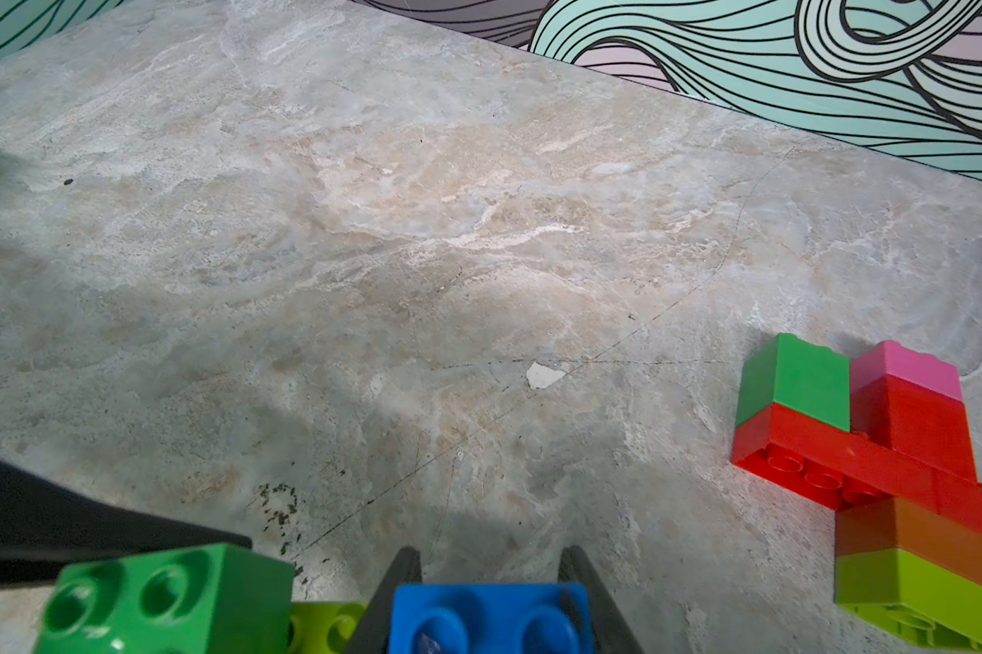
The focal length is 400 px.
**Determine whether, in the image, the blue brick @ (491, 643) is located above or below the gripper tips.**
below

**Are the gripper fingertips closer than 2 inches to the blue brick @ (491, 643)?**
yes

